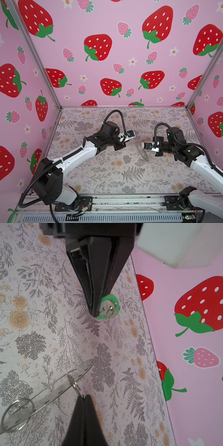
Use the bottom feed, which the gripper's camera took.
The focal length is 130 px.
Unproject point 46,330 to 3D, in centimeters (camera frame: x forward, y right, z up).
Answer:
(27.5, -15.7, 0.9)

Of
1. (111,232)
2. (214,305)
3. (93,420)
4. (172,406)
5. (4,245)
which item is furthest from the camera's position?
(172,406)

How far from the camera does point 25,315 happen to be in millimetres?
250

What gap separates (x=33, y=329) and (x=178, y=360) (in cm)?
54.4

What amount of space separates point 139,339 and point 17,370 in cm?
44.2

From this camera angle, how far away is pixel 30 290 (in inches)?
10.71

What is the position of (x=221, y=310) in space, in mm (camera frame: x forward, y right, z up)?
(502, 351, 76)

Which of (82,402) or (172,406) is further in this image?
(172,406)

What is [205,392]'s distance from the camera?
0.507m

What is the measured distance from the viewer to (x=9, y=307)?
0.228 meters

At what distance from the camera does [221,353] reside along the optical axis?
1.612ft

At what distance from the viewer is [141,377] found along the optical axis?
18.97 inches

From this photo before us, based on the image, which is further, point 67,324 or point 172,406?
point 172,406

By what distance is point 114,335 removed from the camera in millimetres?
445

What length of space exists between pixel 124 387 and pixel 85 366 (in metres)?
0.161

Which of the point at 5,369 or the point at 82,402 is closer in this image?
the point at 82,402

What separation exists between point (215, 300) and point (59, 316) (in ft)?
1.734

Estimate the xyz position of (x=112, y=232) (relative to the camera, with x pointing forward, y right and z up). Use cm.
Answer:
(10.2, 0.0, 7.7)

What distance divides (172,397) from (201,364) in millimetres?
163

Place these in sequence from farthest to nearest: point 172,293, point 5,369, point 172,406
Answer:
1. point 172,293
2. point 172,406
3. point 5,369

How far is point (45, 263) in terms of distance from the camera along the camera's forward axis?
0.323m

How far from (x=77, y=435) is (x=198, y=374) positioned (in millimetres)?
567

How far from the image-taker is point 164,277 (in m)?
0.635
